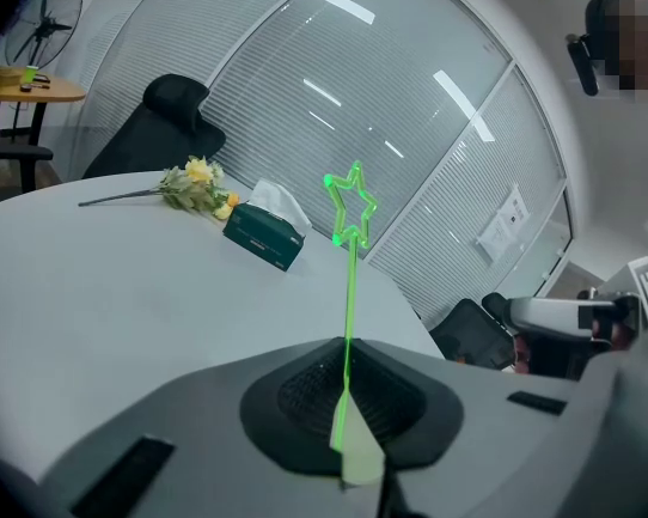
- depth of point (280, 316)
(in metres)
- 0.278 m
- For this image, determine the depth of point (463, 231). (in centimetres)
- 84.5 cm
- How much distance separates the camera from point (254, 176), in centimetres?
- 72.6 cm
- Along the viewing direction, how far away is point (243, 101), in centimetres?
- 58.6 cm
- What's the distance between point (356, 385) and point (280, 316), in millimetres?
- 203 mm
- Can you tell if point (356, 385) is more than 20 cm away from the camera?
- no
